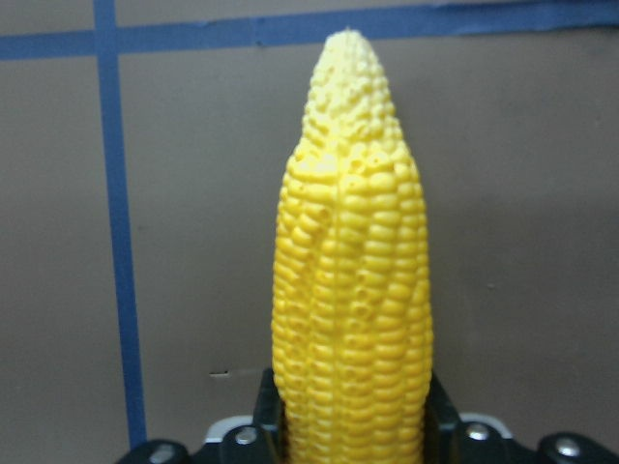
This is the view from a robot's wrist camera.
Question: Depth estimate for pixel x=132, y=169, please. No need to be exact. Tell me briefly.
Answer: Looks like 187 millimeters.

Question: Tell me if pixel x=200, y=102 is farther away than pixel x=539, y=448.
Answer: Yes.

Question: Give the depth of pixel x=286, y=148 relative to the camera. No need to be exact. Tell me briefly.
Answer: That's 168 millimeters.

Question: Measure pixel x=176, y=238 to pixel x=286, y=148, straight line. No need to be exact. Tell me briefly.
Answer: That's roughly 61 millimeters.

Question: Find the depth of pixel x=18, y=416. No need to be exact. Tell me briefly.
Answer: Roughly 230 millimeters.

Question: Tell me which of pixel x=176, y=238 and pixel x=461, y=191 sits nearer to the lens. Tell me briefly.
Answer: The closer one is pixel x=461, y=191.

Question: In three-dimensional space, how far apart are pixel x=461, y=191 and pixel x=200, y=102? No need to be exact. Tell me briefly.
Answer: Roughly 104 millimeters in a straight line.

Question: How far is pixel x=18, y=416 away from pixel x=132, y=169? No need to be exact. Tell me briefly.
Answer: Looks like 150 millimeters.

